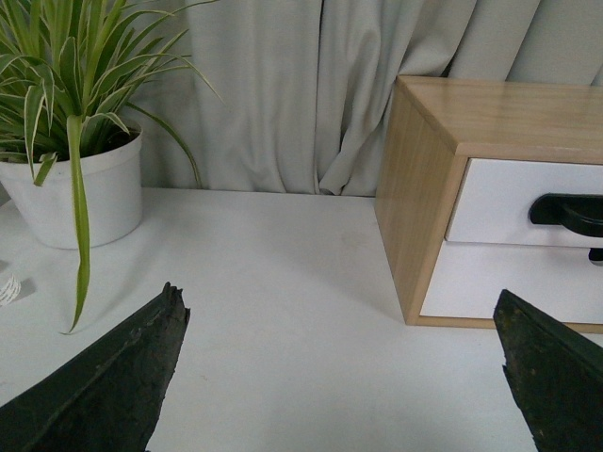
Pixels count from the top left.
* **the drawer seen at column 501, row 188 left-right relation to gripper:** right
* **distance camera to the drawer seen at column 501, row 188:** 30.3 cm
